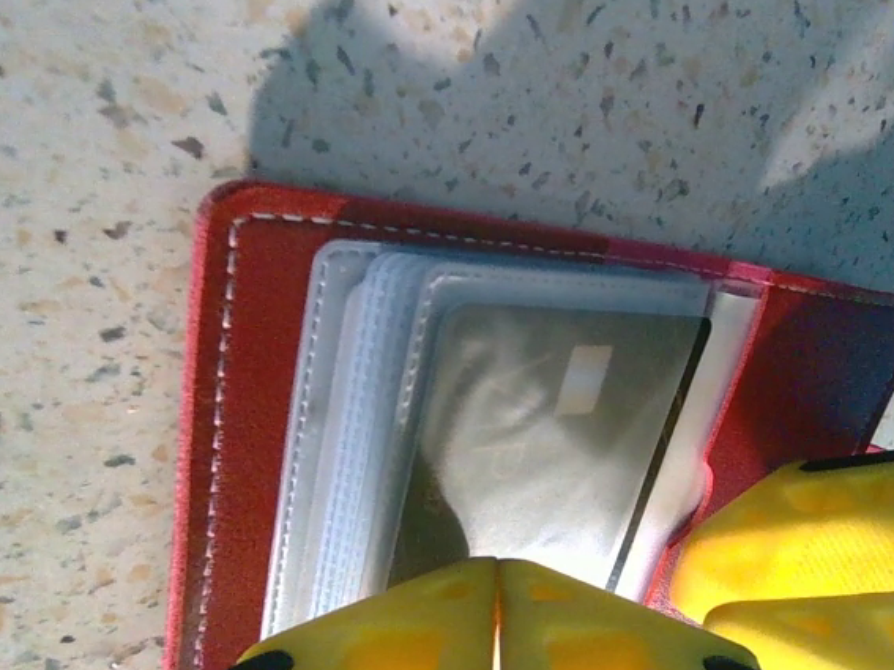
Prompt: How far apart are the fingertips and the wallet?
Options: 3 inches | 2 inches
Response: 3 inches

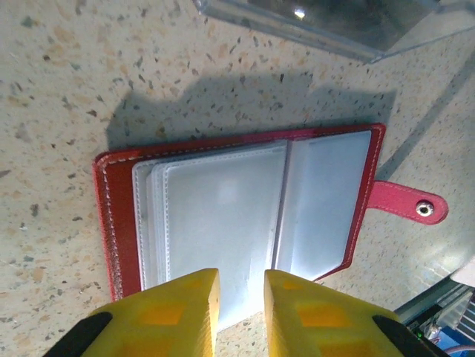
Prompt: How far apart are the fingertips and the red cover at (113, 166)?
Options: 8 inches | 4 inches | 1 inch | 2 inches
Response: 2 inches

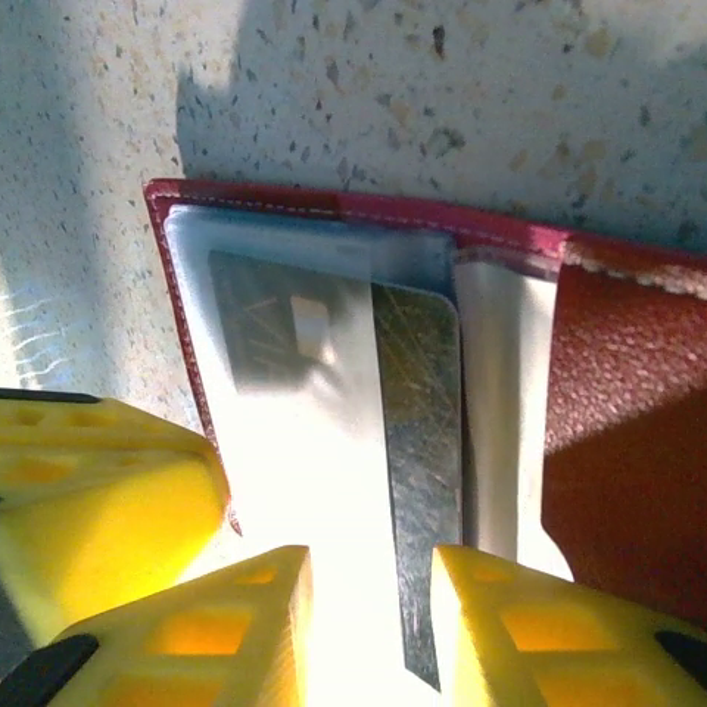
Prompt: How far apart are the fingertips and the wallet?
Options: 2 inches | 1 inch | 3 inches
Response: 2 inches

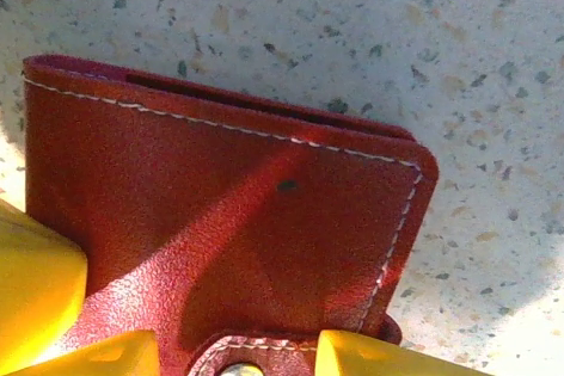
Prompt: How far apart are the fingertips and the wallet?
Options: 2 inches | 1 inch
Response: 1 inch

